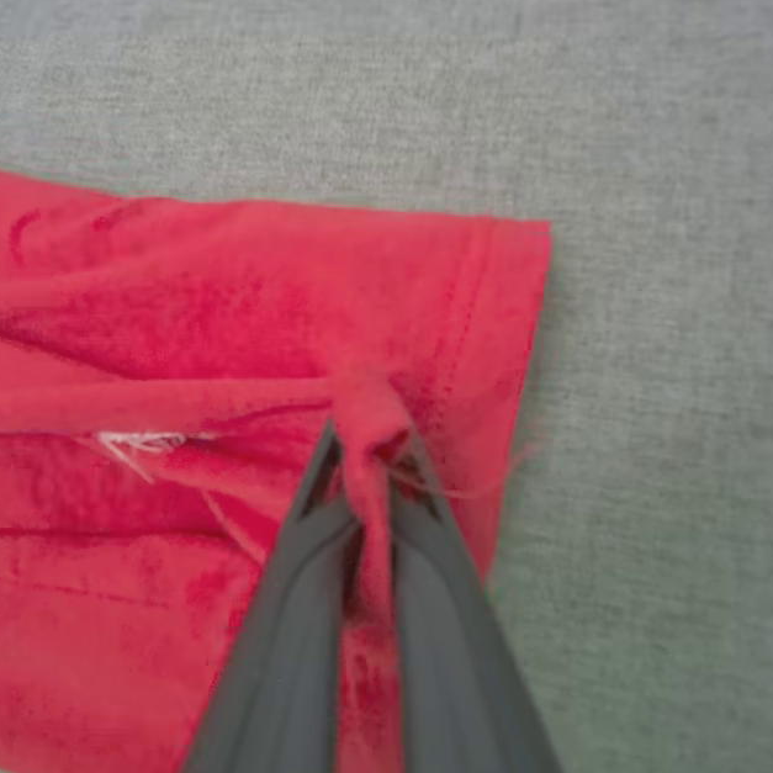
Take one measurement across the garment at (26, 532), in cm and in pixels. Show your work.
True span ≈ 15.1 cm
Edges: (1, 765), (63, 188)
Span in pixels = √((63 - 1)² + (765 - 188)²) = 580 px
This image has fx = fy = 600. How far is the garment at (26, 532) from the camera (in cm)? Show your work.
Depth = focal length · true span / span in pixels = 600 · 15.1 / 580 = 15.6 cm
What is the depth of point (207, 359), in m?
0.147
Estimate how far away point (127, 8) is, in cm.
18.2
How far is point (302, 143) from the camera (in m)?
0.154
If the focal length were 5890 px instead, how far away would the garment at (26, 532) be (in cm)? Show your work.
Depth = focal length · true span / span in pixels = 5890 · 15.1 / 580 = 153.3 cm
